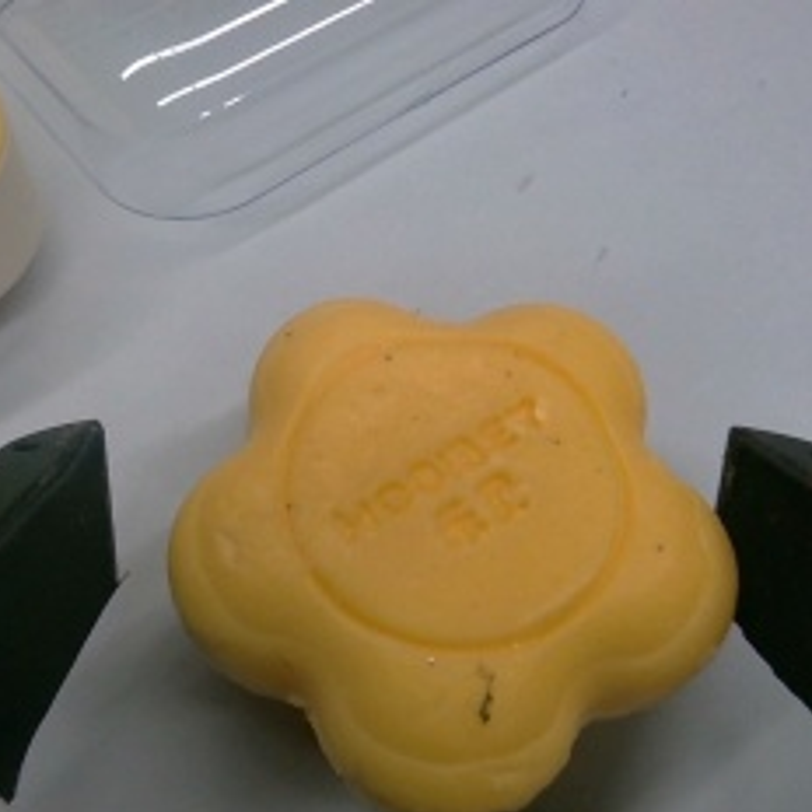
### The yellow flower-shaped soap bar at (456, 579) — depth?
78 mm.

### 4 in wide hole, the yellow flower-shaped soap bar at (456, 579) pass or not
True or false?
True.

